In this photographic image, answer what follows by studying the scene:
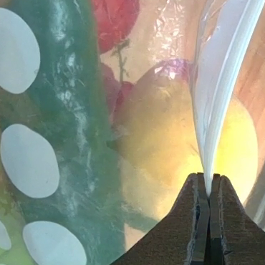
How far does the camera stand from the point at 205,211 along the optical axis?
111 millimetres

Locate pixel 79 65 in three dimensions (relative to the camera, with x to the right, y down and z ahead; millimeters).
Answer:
(-16, -21, 152)

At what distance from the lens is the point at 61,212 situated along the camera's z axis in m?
0.164

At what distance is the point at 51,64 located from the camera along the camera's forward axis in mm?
154

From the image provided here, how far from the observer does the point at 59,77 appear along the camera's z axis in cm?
15.4

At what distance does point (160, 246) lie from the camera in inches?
3.52

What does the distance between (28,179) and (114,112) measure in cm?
3.9

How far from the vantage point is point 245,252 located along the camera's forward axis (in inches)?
3.30

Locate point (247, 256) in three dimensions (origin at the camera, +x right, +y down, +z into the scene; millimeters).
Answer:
(21, 23, 82)

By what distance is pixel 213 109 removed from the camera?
0.126 metres

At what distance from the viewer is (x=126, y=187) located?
0.156 meters
